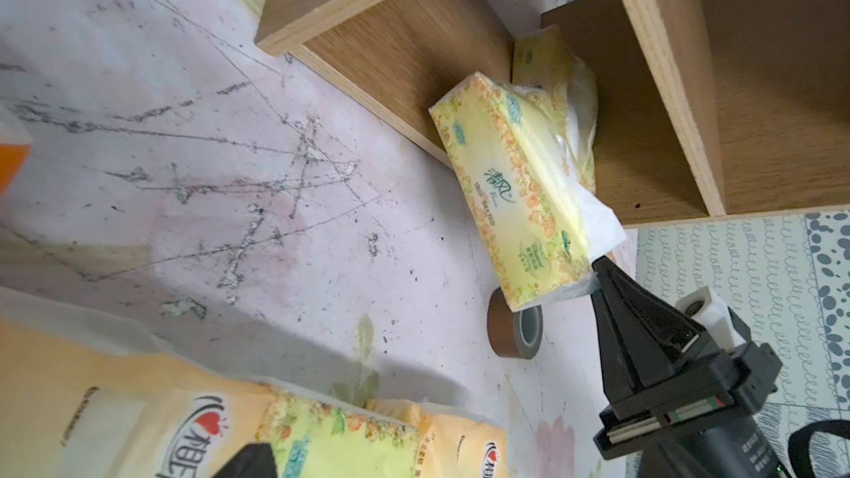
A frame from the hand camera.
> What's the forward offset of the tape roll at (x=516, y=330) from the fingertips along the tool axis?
Estimated 0.220 metres.
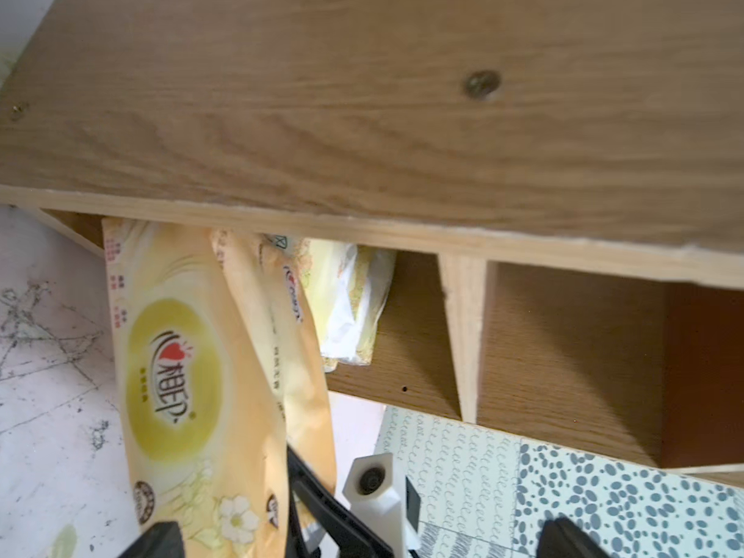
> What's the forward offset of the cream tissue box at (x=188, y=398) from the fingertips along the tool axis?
Estimated 0.039 metres.
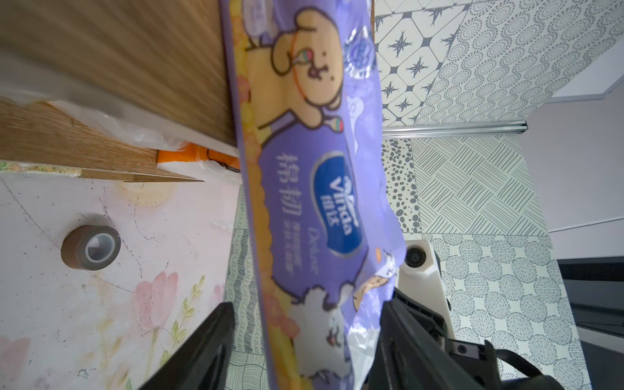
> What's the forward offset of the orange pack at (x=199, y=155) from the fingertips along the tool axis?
Estimated 0.138 metres.
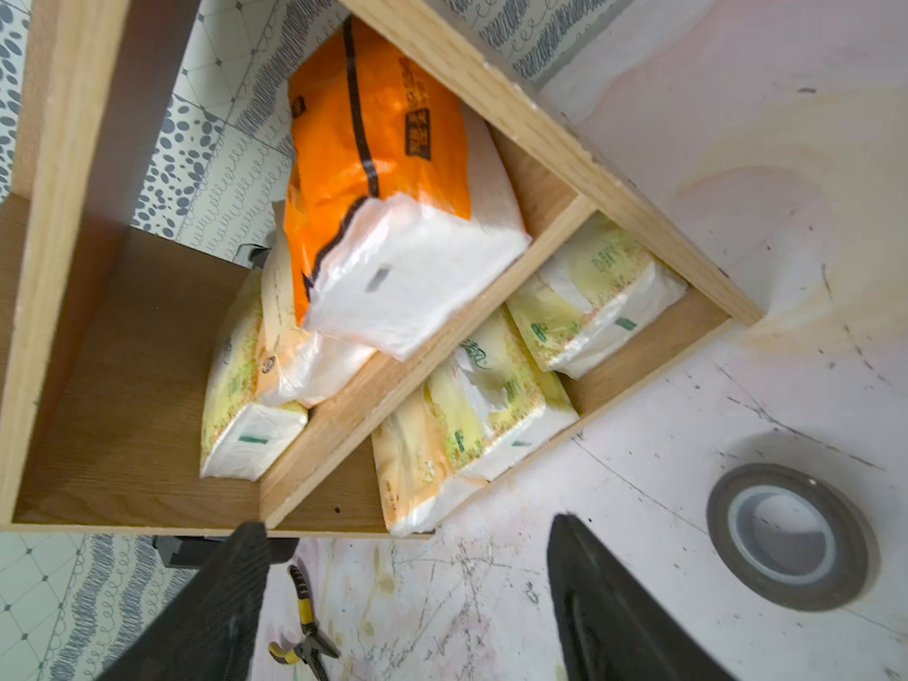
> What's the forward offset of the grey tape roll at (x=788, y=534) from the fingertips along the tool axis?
Estimated 0.074 metres.
